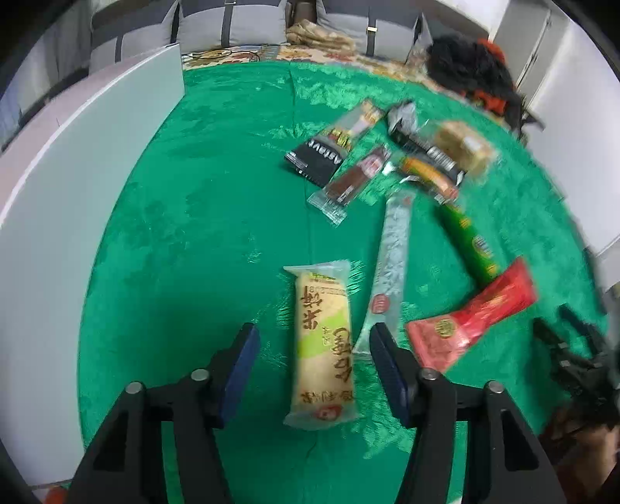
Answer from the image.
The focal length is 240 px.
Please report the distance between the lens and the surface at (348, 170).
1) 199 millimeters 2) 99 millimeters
1) 199 millimeters
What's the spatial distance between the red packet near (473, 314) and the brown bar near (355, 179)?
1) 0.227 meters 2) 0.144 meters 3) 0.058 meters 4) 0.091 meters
2) 0.144 meters
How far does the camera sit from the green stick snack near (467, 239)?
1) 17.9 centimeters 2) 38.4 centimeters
1) 17.9 centimeters
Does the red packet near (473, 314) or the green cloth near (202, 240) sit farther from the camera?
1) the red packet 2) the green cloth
2) the green cloth
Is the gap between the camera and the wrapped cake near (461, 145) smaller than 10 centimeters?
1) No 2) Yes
1) No
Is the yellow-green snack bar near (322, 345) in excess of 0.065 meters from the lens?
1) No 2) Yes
2) Yes
